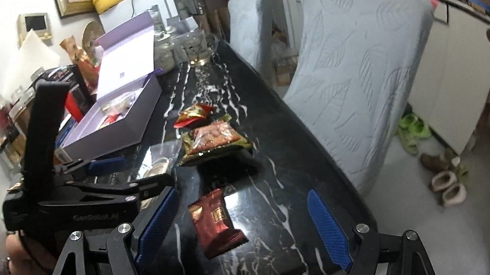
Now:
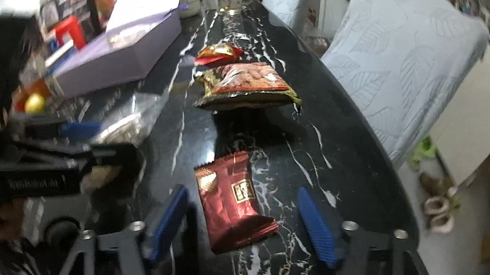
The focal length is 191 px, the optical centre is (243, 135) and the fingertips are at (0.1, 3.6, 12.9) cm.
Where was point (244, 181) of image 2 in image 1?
[218, 209]
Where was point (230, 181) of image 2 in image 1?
[210, 210]
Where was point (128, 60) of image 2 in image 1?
[123, 130]
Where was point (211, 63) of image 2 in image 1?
[187, 125]
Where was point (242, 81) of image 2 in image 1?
[206, 141]
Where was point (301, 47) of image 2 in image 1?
[263, 86]
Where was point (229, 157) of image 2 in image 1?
[209, 194]
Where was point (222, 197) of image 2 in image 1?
[206, 221]
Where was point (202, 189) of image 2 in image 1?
[194, 218]
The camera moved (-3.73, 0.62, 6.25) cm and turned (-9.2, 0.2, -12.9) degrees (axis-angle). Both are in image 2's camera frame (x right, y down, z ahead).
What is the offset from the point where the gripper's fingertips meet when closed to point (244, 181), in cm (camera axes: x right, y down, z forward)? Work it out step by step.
Match in image 1: (218, 209)
Lens distortion: too large to triangulate
Depth by eye ≈ 12.0 cm
Right of the camera = (x − centre x) × depth ÷ focal length = (244 − 243) × 12.0 ÷ 191 = 0.1 cm
Down from the camera = (y − centre y) × depth ÷ focal length = (181 − 135) × 12.0 ÷ 191 = 2.9 cm
From the fingertips = (right, down, depth) − fingertips = (0.1, 2.9, 12.0) − (0.1, 3.6, 12.9) = (0.0, -0.7, -0.9) cm
Between the fingers? yes
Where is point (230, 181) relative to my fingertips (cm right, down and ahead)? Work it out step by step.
Match in image 1: (210, 210)
Lens distortion: too large to triangulate
Depth by eye ≈ 12.3 cm
Right of the camera ≈ -0.9 cm
Down from the camera ≈ 3.1 cm
From the fingertips = (right, down, depth) − fingertips = (-0.9, 3.1, 12.3) − (0.1, 3.6, 12.9) = (-1.0, -0.5, -0.6) cm
Between the fingers? yes
